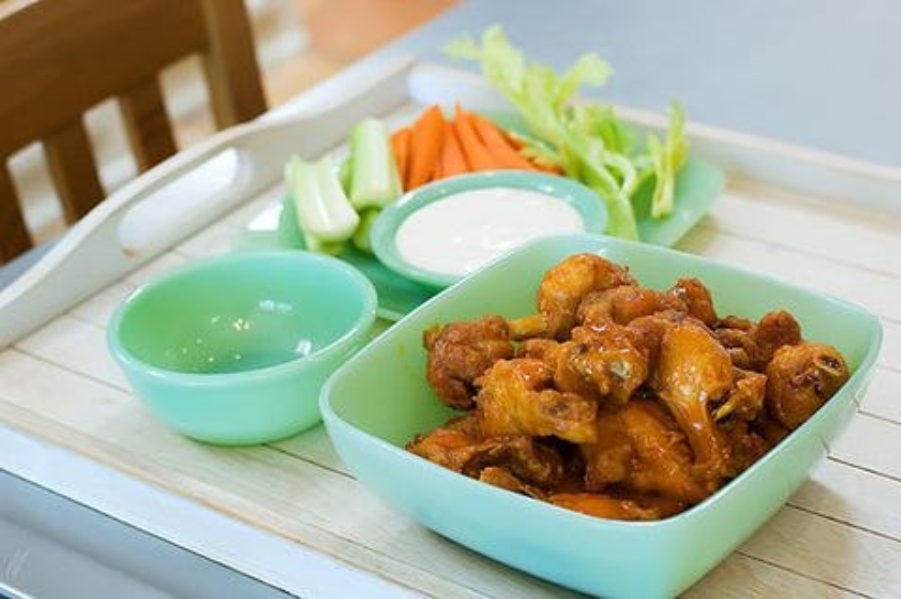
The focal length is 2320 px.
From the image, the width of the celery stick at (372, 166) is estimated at 2.3 cm.
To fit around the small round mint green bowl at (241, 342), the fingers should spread 12.1 cm.
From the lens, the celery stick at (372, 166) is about 118.7 cm away.
